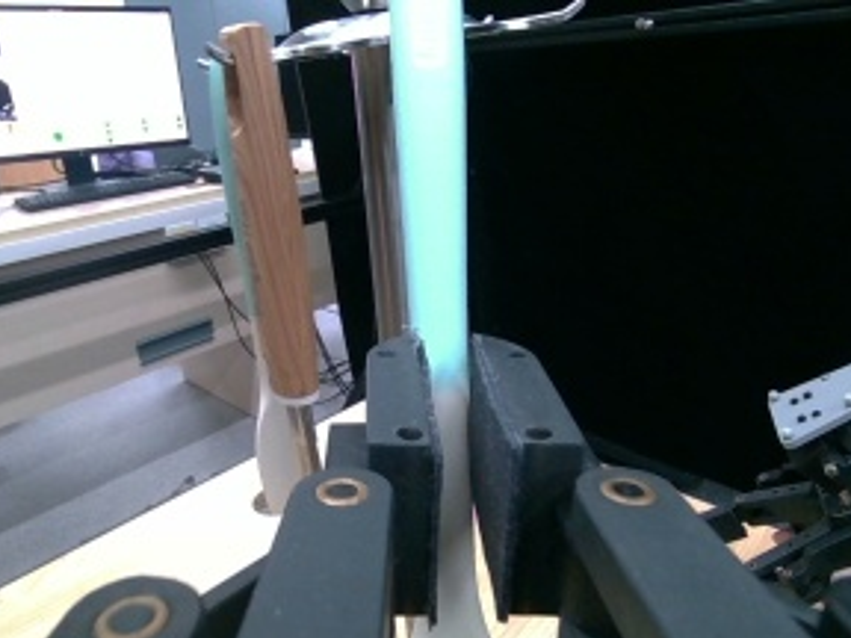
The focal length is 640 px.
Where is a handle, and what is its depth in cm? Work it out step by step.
Location: (255, 95)
Edge pixels: (243, 215), (299, 207)
Size in the image = sqrt((299 - 243)^2 + (215 - 207)^2) = 57 px
Actual size: about 1.7 cm
Depth = focal length * actual size / size in the image = 640 * 1.7 / 57 = 19.1 cm
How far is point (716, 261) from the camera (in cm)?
103.1
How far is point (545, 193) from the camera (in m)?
1.241
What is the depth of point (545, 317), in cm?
134.6
